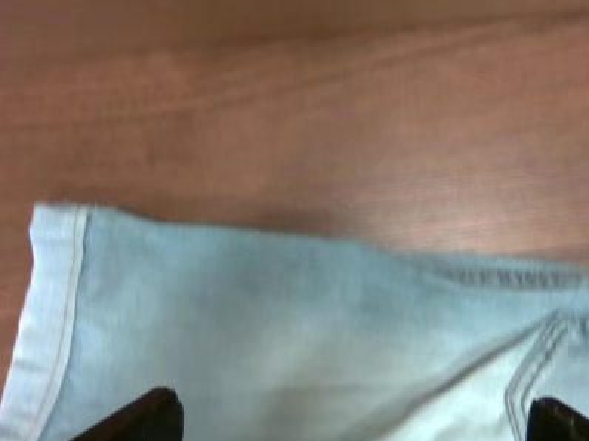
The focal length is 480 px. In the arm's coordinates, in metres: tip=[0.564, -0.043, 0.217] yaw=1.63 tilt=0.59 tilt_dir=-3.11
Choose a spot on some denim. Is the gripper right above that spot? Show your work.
Denim: at (357, 360)
Going straight down, the gripper lands at: (348, 341)
Gap right in the image ≈ 0.006 m
Gap up in the image ≈ -0.012 m
Image right, in the arm's axes = (cos(yaw), sin(yaw)) = (cos(1.63), sin(1.63)) = (-0.059, 0.998)
Image up, in the arm's axes = (-sin(yaw), cos(yaw)) = (-0.998, -0.059)
Move = gap right * image right + gap up * image up = 0.006 * (-0.059, 0.998) + (-0.012) * (-0.998, -0.059) = (0.012, 0.007) m
New position = tip + move = (0.564, -0.043) + (0.012, 0.007) = (0.576, -0.036) m
Distance to move = sqrt(0.012^2 + 0.007^2) = 0.014 m
Lined up (within 0.02 m)? 0.014 < 0.02, so yes
